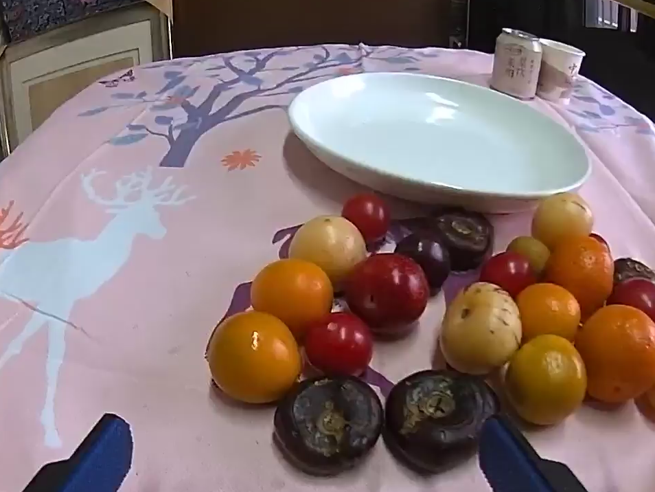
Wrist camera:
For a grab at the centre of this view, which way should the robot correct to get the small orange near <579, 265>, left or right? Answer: Right.
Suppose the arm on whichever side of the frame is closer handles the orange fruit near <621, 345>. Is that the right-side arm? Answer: Yes.
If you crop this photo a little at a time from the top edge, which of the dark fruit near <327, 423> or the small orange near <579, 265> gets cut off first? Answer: The small orange.
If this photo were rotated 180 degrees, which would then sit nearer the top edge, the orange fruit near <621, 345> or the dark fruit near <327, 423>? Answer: The dark fruit.
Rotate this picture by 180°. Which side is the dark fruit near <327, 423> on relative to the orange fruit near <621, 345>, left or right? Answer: Right.
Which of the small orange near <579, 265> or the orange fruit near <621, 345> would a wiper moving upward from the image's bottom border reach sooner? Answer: The orange fruit.
